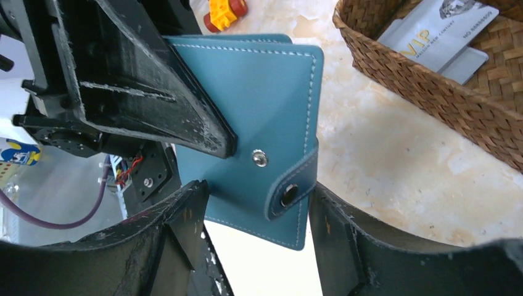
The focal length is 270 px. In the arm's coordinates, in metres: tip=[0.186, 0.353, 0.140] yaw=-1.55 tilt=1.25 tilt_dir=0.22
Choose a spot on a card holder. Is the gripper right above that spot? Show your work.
Card holder: pixel (258, 72)
Going straight down, the gripper lands at: (254, 186)
Offset right in the picture ≈ 0.031 m
Offset up in the picture ≈ 0.036 m
Picture right, in the arm's axes = (cos(yaw), sin(yaw)) = (cos(-1.55), sin(-1.55)) = (0.021, -1.000)
Picture up, in the arm's axes = (-sin(yaw), cos(yaw)) = (1.000, 0.021)
Move = offset right × picture right + offset up × picture up = 0.031 × (0.021, -1.000) + 0.036 × (1.000, 0.021) = (0.037, -0.030) m
New position = tip + move = (0.186, 0.353) + (0.037, -0.030) = (0.223, 0.323) m
Length of the move = √(0.037² + (-0.030)²) = 0.048 m
Lined up (within 0.02 m)? 0.048 ≥ 0.02, so no
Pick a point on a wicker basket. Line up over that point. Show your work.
Wicker basket: pixel (478, 107)
Going straight down, the gripper lands at: (254, 186)
Offset right in the picture ≈ 0.118 m
Offset up in the picture ≈ 0.045 m
Picture right, in the arm's axes = (cos(yaw), sin(yaw)) = (cos(-1.55), sin(-1.55)) = (0.021, -1.000)
Picture up, in the arm's axes = (-sin(yaw), cos(yaw)) = (1.000, 0.021)
Move = offset right × picture right + offset up × picture up = 0.118 × (0.021, -1.000) + 0.045 × (1.000, 0.021) = (0.047, -0.117) m
New position = tip + move = (0.186, 0.353) + (0.047, -0.117) = (0.233, 0.236) m
Length of the move = √(0.047² + (-0.117)²) = 0.126 m
Lined up already (within 0.02 m)? 0.126 ≥ 0.02, so no
